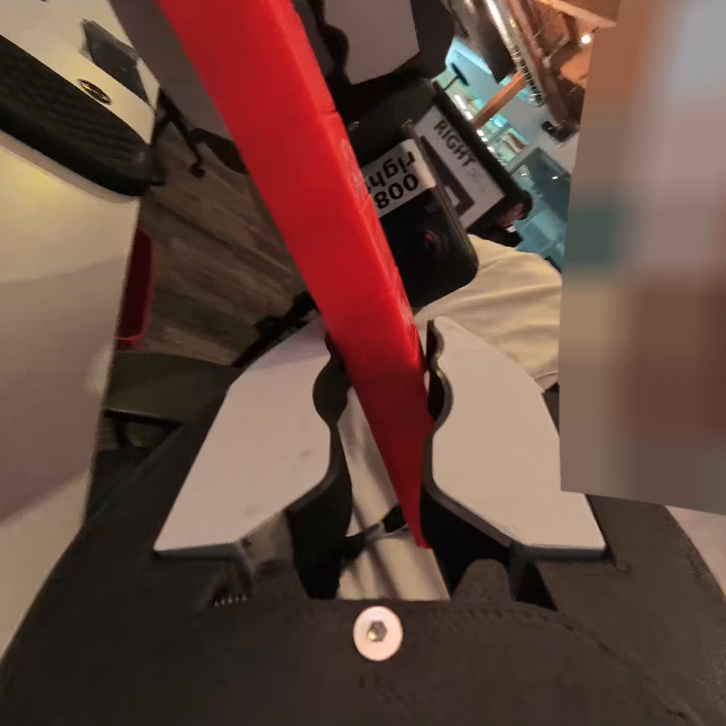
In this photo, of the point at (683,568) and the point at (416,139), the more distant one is the point at (416,139).
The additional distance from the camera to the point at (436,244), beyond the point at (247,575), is 0.130 m.
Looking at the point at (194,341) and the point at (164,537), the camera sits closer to the point at (164,537).
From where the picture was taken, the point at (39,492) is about 0.220 m away.
